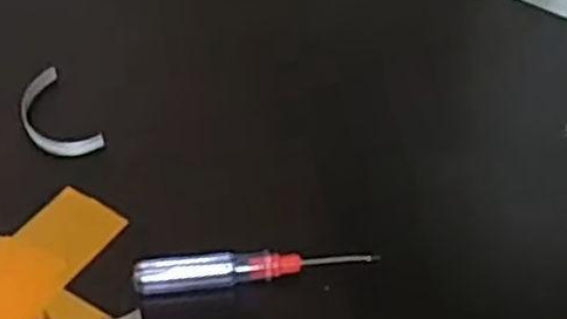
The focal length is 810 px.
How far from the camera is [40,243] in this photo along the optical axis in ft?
1.41

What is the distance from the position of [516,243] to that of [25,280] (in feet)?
1.26

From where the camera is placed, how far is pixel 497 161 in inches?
25.36

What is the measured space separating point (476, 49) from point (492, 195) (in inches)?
4.73

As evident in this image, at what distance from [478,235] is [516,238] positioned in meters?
0.04

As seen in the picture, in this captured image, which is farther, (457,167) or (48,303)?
(457,167)

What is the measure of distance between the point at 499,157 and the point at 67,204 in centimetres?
35.1

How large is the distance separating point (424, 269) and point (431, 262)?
1.4cm

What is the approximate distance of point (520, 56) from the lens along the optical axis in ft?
2.00

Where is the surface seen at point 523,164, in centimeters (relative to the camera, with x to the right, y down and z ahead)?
(18.7, 0.4, 61.9)

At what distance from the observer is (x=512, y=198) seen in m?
0.64

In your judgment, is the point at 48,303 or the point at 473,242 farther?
the point at 473,242

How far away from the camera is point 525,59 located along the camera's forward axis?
1.983ft

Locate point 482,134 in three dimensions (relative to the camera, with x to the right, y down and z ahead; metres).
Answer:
(0.164, -0.021, 0.656)

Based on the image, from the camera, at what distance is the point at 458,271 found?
0.70 meters

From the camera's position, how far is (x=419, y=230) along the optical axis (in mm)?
734

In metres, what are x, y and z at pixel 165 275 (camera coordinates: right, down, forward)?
(-0.058, 0.057, 0.411)

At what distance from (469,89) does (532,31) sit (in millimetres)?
87

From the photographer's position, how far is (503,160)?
63.9cm

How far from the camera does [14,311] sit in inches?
15.87
